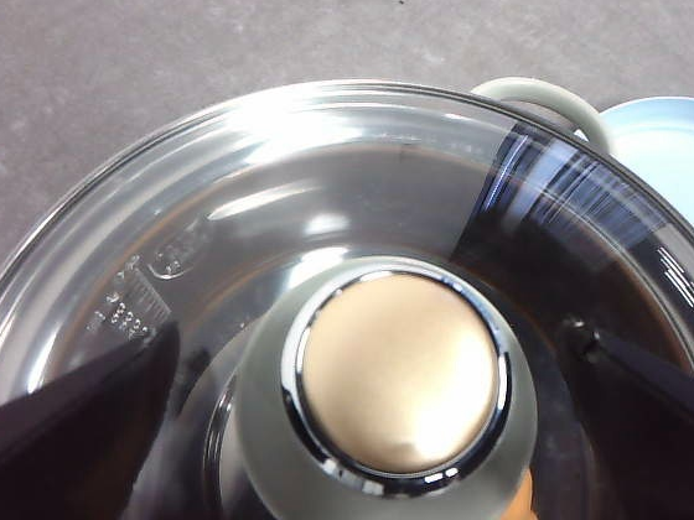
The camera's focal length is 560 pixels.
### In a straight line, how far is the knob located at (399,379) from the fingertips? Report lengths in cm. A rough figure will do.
2 cm

